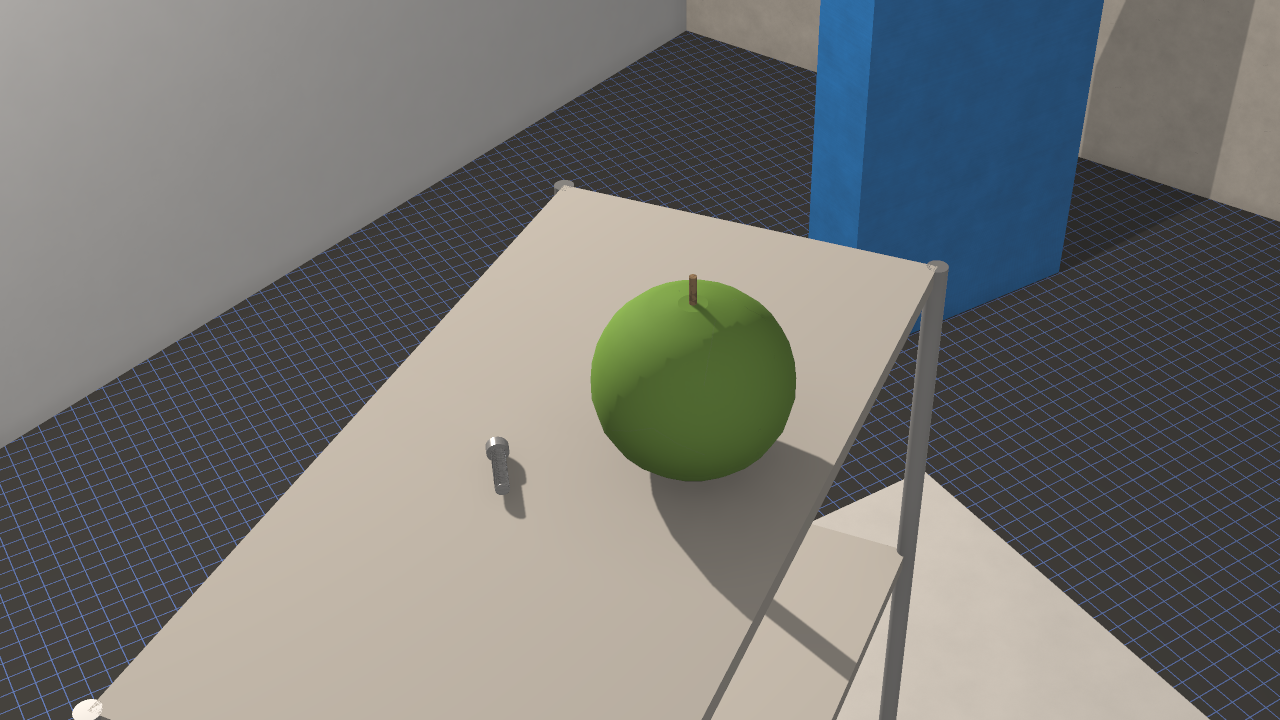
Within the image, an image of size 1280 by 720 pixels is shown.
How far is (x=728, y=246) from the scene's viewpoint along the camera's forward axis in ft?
2.073

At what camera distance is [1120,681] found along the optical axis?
4.099 ft

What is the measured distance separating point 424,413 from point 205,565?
216.6 centimetres

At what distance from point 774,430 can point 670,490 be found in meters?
0.043

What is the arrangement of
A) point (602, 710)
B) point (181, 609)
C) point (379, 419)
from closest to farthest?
point (602, 710) < point (181, 609) < point (379, 419)

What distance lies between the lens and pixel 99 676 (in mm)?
2417

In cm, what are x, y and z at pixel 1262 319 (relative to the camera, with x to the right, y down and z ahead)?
(119.7, -7.8, 306.7)

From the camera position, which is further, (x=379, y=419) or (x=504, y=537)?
(x=379, y=419)

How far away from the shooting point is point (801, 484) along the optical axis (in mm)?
520

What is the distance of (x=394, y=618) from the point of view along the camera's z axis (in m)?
0.477

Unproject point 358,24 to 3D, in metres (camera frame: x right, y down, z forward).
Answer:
(-0.559, -0.666, 3.167)

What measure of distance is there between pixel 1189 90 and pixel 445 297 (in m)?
1.597

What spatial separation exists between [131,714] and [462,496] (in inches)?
4.85

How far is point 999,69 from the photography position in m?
2.792

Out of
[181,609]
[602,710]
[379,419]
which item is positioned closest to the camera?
[602,710]

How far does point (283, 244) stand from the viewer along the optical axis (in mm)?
3225

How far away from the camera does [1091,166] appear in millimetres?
3529

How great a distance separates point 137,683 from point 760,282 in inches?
10.76

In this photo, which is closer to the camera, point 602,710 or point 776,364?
point 602,710

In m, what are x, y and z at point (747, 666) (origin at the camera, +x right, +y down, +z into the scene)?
(0.044, 0.127, 0.659)

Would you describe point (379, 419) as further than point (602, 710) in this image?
Yes

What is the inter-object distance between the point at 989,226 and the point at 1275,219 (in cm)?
75.2

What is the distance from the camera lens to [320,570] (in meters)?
0.494
